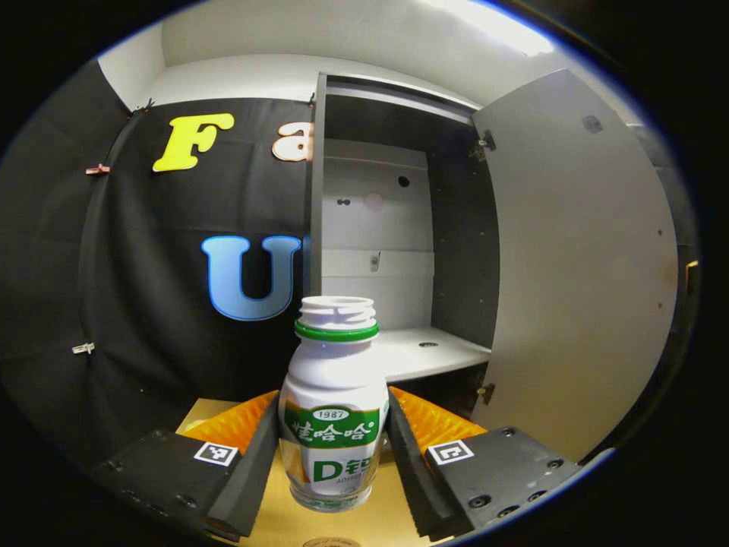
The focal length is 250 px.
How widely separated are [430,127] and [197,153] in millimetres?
776

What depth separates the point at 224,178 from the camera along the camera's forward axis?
2.197 ft

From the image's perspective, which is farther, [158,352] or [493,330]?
[158,352]

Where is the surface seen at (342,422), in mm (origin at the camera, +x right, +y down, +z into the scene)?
(-8, 78, 92)

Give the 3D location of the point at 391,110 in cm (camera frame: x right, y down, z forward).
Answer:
(7.3, -39.2, 40.9)

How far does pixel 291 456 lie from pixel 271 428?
33 mm

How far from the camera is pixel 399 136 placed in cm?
56.7

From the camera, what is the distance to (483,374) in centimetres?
44.8

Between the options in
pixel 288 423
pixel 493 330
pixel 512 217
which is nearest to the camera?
pixel 288 423

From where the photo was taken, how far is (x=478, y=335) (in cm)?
49.6

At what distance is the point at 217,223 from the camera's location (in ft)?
2.18

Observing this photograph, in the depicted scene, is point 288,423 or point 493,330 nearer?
point 288,423

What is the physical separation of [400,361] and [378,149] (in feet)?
2.12

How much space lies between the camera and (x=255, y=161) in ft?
2.34

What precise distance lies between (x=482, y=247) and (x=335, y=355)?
1.594 ft

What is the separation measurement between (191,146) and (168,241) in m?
0.42

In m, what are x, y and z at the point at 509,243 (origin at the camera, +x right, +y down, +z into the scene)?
(0.279, -0.064, 0.402)

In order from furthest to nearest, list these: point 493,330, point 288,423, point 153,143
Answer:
1. point 153,143
2. point 493,330
3. point 288,423

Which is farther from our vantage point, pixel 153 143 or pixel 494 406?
pixel 153 143

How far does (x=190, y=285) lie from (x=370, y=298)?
1.856 feet

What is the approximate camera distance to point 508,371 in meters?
0.38

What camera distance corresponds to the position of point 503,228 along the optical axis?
41.4cm

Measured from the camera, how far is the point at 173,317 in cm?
60.3
